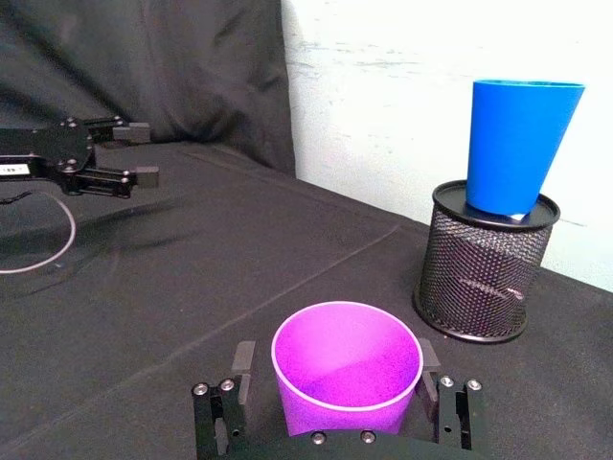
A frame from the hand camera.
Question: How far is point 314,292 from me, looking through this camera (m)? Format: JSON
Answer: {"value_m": 0.334}

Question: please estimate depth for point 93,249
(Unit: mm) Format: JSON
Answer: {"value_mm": 396}

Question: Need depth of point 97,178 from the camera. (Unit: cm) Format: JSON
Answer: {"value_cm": 31.6}

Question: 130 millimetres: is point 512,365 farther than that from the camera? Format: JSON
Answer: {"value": true}

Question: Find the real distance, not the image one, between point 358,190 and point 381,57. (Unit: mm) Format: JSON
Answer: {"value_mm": 294}

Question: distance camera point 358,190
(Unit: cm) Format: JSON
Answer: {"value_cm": 89.8}

